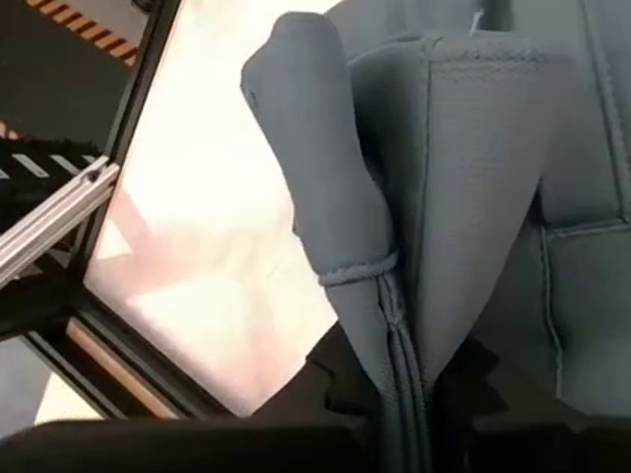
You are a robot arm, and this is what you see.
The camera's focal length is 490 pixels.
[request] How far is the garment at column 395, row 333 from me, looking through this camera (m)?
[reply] 0.08m
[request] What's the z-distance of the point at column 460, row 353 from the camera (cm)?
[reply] 8cm
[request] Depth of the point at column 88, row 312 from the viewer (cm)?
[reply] 40cm
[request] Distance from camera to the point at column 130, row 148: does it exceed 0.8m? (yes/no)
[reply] no
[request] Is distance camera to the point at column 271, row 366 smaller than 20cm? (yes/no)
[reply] no
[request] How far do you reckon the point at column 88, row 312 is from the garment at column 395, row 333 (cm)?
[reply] 39cm
